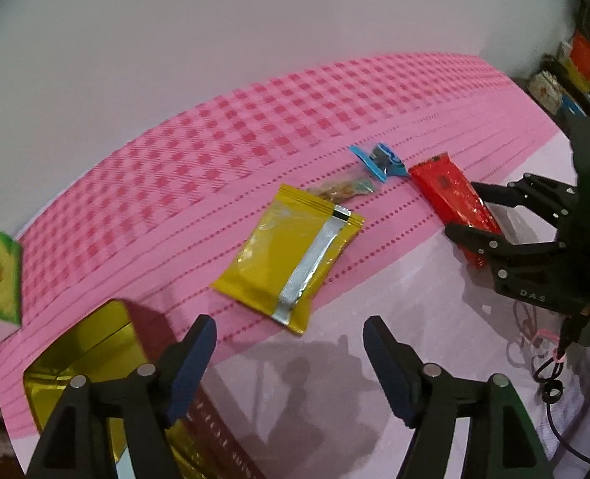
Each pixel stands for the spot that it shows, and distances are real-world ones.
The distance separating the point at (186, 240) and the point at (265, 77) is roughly 10 in.
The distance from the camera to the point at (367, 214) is 8 in.
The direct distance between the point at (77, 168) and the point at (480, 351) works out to 19 in.
